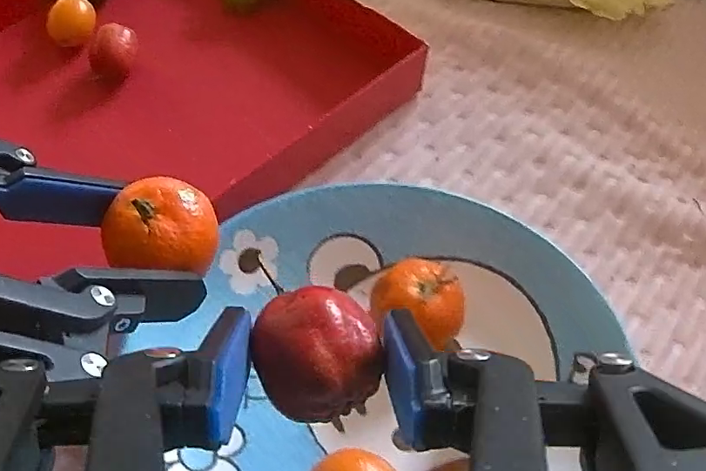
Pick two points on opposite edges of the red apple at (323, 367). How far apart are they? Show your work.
Actual size ≈ 2.9 cm
Endpoints: (292, 292), (343, 413)
Size in pixels = sqrt((343 - 292)^2 + (413 - 292)^2) = 131 px
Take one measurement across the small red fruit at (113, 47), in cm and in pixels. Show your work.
Actual size ≈ 3.2 cm
Endpoints: (102, 77), (122, 24)
Size in pixels = sqrt((122 - 102)^2 + (77 - 24)^2) = 57 px
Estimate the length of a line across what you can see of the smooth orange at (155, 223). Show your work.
Actual size ≈ 3.8 cm
Endpoints: (102, 219), (218, 228)
Size in pixels = sqrt((218 - 102)^2 + (228 - 219)^2) = 116 px
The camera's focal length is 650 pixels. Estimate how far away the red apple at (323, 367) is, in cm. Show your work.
Distance = focal length * actual size / size in pixels = 650 * 2.9 / 131 = 14.4 cm
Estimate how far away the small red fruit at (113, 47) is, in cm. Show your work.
Distance = focal length * actual size / size in pixels = 650 * 3.2 / 57 = 36.5 cm
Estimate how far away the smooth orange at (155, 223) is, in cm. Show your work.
Distance = focal length * actual size / size in pixels = 650 * 3.8 / 116 = 21.3 cm
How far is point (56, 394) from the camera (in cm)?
8.6
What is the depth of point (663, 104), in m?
0.345
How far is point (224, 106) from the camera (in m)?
0.348
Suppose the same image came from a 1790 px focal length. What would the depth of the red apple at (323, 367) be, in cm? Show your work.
Distance = focal length * actual size / size in pixels = 1790 * 2.9 / 131 = 39.6 cm
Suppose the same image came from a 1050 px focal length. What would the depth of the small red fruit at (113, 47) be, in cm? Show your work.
Distance = focal length * actual size / size in pixels = 1050 * 3.2 / 57 = 58.9 cm
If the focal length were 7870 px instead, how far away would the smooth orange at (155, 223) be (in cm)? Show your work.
Distance = focal length * actual size / size in pixels = 7870 * 3.8 / 116 = 257.8 cm
